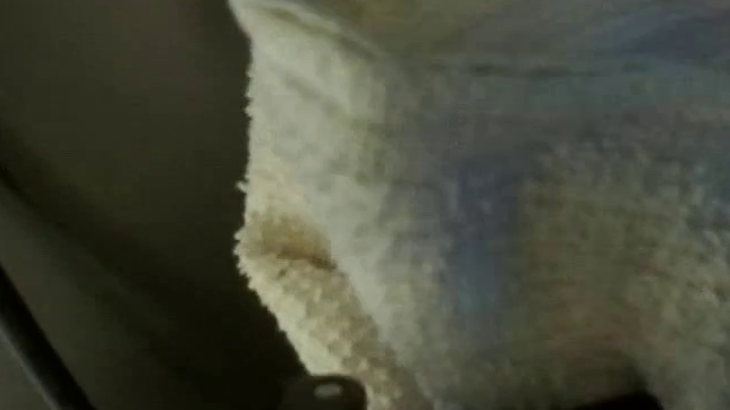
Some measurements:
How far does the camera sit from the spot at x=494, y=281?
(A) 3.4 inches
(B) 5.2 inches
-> (B)
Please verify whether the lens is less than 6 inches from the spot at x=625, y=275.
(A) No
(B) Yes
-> (B)
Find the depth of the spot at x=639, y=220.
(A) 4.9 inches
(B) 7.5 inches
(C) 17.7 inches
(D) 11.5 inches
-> (A)
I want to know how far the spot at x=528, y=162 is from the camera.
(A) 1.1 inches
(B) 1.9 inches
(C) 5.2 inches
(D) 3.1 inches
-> (C)
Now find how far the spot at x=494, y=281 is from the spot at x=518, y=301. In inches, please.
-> 0.2 inches
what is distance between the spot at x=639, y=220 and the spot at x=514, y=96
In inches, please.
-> 1.1 inches
